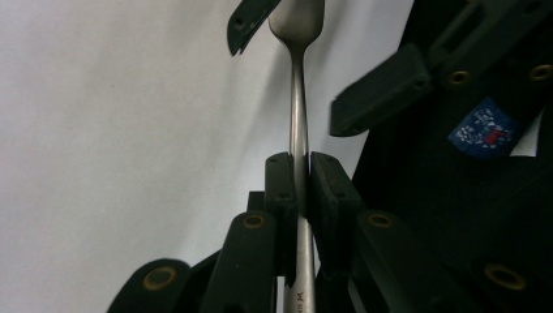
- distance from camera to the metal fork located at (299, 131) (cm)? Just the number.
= 9.2
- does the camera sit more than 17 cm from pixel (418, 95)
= no
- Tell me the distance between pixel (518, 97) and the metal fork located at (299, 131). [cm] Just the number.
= 19.4
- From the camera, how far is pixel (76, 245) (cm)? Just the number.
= 14.2
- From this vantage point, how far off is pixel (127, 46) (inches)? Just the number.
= 5.9
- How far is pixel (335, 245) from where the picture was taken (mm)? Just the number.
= 71
